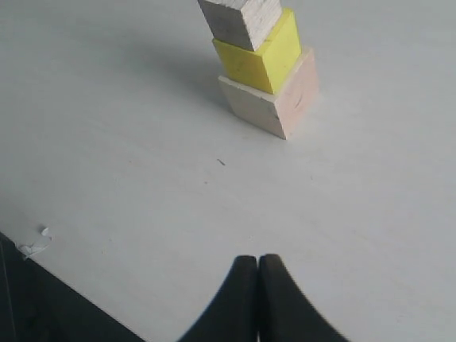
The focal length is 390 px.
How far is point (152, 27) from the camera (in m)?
0.63
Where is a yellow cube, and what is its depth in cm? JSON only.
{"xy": [262, 69], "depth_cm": 38.3}
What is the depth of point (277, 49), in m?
0.38
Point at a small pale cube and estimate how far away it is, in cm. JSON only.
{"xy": [241, 23], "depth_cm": 34.0}
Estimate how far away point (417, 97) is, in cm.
46.2
